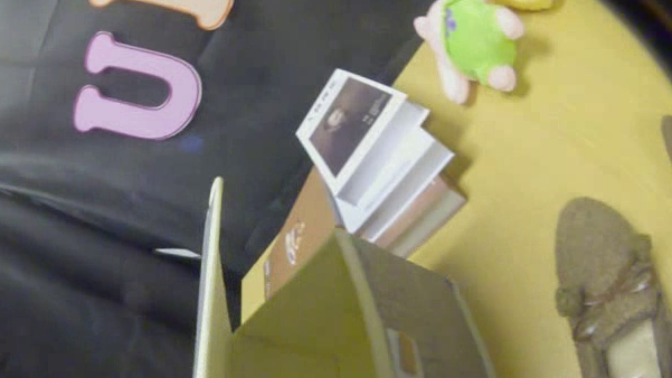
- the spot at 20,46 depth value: 61.0 cm
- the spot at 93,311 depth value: 65.4 cm
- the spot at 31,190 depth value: 83.3 cm
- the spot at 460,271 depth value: 40.8 cm
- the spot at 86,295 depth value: 68.2 cm
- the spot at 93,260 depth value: 80.4 cm
